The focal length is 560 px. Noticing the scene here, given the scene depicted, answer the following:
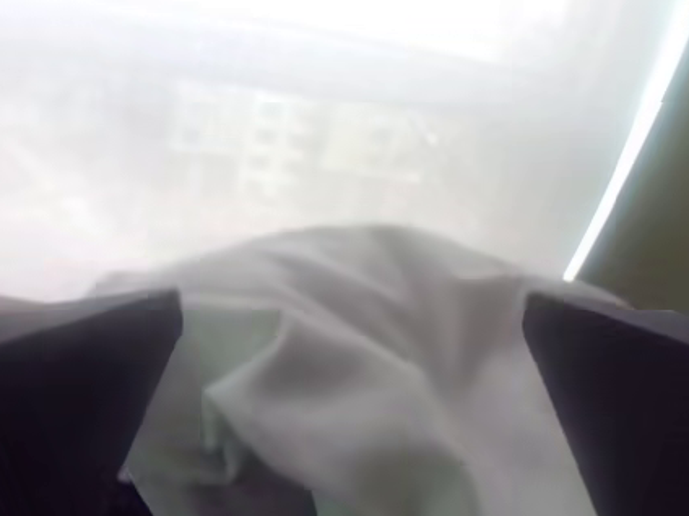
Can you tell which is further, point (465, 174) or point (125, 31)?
point (465, 174)

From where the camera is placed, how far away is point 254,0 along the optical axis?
420mm

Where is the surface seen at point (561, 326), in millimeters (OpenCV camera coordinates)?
(37, 13, 92)

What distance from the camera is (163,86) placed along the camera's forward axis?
1.490 ft

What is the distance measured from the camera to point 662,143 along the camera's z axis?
0.542 meters

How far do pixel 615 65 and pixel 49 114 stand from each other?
1.858 feet

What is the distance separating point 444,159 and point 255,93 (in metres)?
0.200

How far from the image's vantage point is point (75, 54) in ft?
1.375

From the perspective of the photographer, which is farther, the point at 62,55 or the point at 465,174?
the point at 465,174

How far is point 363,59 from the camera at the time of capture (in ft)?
1.543

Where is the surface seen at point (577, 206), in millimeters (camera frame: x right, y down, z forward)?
(277, -54, 623)

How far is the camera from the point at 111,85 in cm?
44.4

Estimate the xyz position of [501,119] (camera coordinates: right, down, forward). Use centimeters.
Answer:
(15.7, -13.6, 53.1)

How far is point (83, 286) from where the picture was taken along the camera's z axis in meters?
0.422

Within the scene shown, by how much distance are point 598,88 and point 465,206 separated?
19.4 centimetres

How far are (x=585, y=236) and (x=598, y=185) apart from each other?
74mm

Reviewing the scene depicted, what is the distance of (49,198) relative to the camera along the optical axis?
0.485 meters

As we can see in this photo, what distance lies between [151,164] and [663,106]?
54.5 centimetres

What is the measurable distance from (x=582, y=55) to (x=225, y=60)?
0.350 m

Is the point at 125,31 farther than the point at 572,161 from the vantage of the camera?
No

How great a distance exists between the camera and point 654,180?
0.559 m
